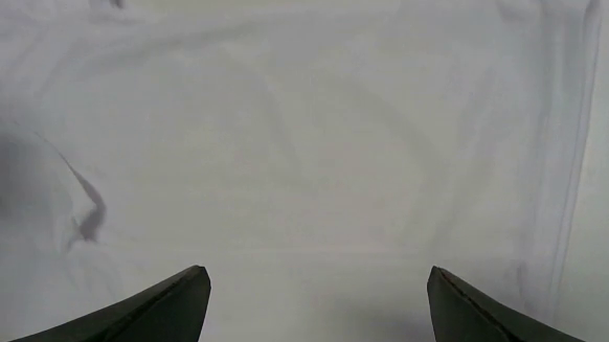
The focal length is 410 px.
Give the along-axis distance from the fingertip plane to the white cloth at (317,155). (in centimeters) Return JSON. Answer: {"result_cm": 14.0}
